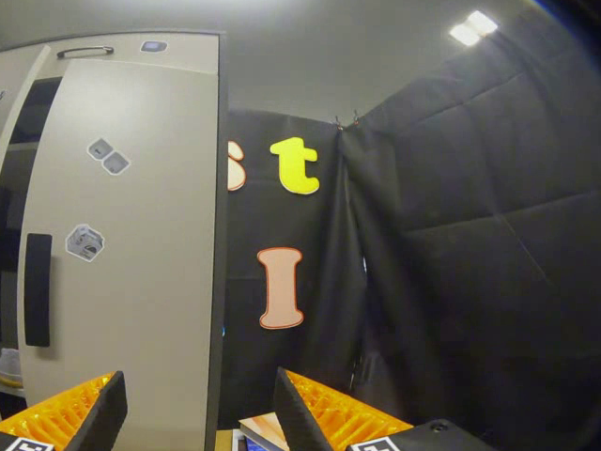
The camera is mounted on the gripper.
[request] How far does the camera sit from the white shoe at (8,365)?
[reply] around 26 cm
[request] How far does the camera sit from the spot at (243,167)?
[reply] around 102 cm
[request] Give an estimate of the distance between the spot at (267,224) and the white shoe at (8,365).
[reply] around 86 cm
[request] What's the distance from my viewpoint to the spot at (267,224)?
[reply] around 100 cm
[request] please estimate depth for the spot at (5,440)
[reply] around 3 cm
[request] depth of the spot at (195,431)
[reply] around 32 cm
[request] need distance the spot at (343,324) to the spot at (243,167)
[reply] around 70 cm
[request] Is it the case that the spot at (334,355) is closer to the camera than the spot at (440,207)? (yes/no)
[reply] no
